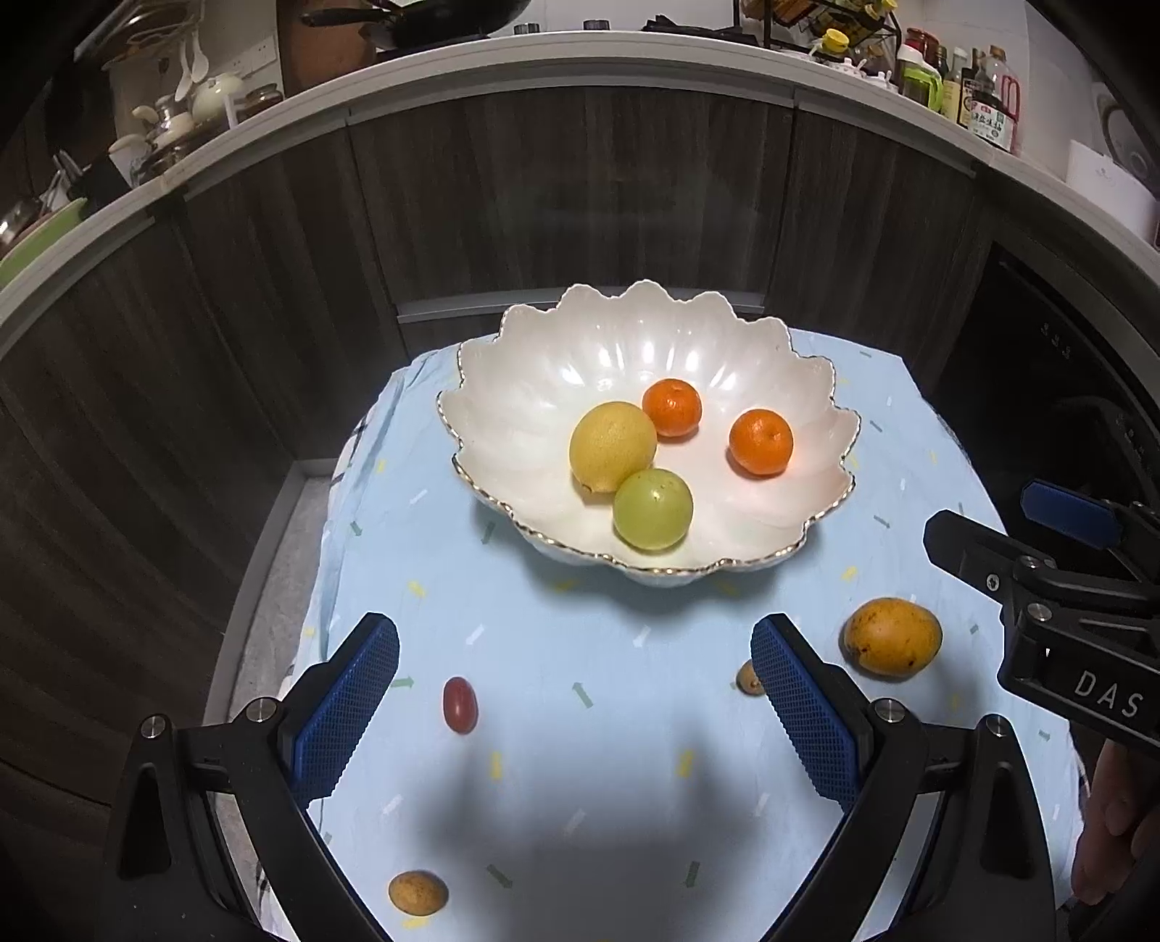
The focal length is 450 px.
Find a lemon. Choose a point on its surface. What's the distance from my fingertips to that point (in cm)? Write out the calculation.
Where the fingertips would meet: pixel (573, 608), depth: about 13.1 cm
Lemon: pixel (614, 440), depth: about 26.7 cm
Ahead = object depth - fingertip depth = 26.7 - 13.1 = 13.6 cm
Right of the fingertips: about 2.4 cm
Down from the fingertips: about -6.6 cm
Straight-line distance = sqrt(ahead^2 + right^2 + down^2) = sqrt(13.6^2 + 2.4^2 + (-6.6)^2) = 15.3 cm
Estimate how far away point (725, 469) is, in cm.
31.2
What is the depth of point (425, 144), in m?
0.43
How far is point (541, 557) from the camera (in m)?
0.28
